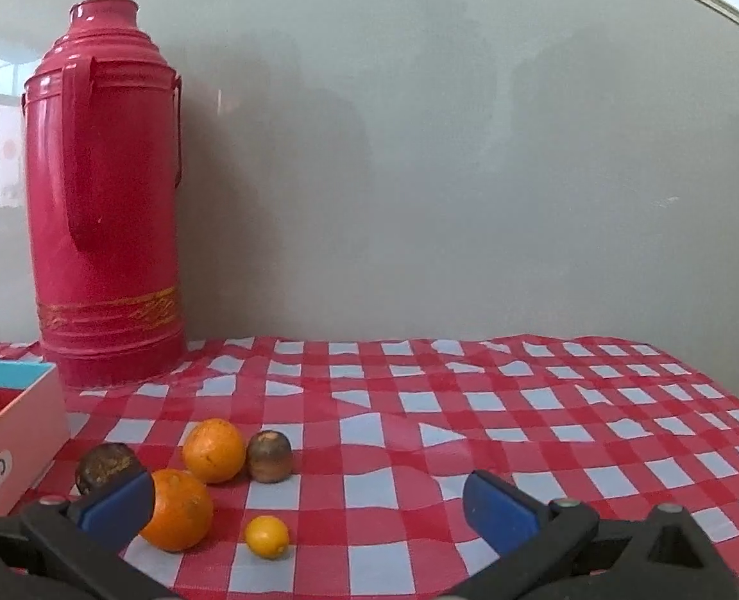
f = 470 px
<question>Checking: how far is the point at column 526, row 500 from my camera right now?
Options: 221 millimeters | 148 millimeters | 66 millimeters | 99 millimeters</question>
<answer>99 millimeters</answer>
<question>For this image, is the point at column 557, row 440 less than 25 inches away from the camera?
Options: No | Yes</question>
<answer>Yes</answer>
